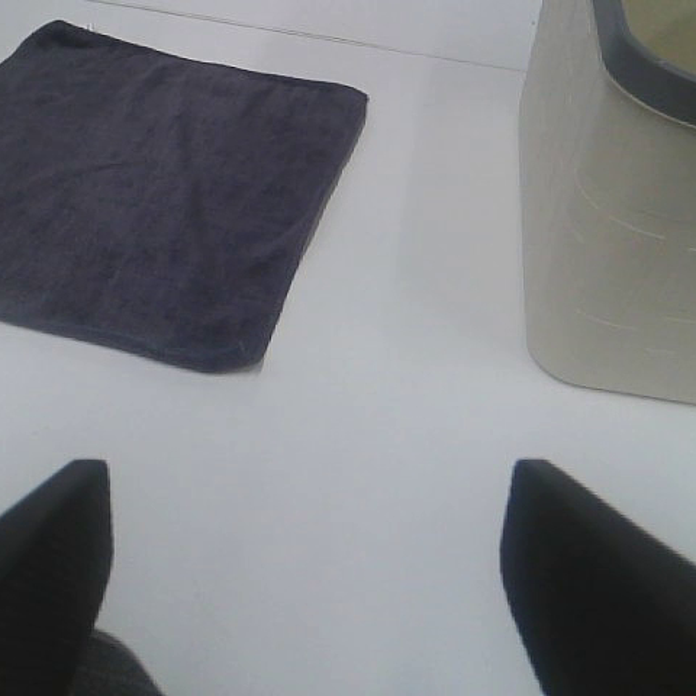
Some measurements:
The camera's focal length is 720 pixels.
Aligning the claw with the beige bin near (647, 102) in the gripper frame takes 6 inches right and 2 inches up.
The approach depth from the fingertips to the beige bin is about 8 inches.
